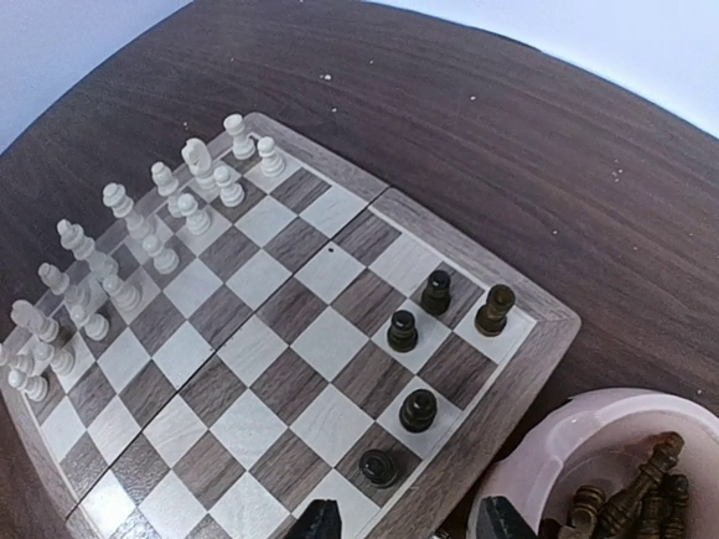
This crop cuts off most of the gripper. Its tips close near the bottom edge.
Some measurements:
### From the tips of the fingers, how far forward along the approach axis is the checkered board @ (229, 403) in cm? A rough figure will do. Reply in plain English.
In the pointing direction, the distance still to close between the jaws and the checkered board is 10 cm.

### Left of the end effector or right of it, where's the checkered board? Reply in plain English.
In the photo, the checkered board is found to the left of the gripper.

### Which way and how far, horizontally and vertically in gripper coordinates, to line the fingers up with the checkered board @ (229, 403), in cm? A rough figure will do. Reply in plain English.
The sideways and vertical offset from the gripper's axis to the checkered board @ (229, 403) is 9 cm left and 4 cm down.

